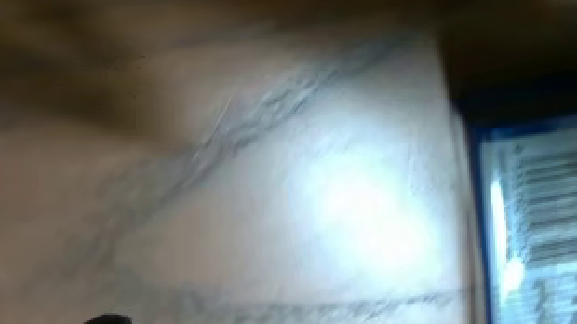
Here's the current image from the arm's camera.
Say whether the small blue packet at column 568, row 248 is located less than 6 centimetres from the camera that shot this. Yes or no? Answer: No
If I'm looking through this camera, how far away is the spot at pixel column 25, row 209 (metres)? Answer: I'd say 0.142 metres.
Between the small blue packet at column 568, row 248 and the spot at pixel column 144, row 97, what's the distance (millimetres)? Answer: Looks like 90 millimetres.
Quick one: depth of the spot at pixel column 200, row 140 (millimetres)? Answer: 133 millimetres or so.
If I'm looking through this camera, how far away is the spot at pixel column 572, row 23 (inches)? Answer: 4.6 inches, roughly.
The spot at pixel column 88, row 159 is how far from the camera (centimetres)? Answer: 13.6 centimetres.
